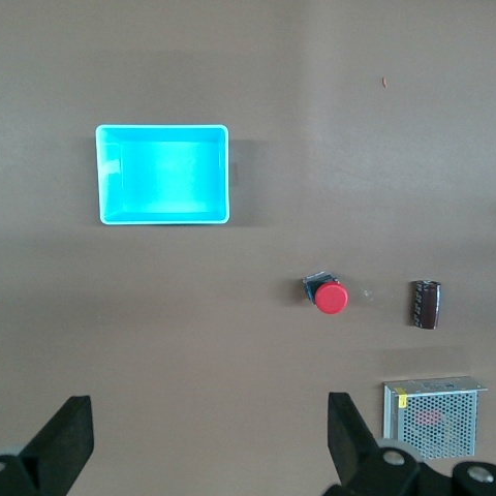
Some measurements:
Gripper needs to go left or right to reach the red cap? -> Right
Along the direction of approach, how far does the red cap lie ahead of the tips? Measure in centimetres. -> 30.2cm
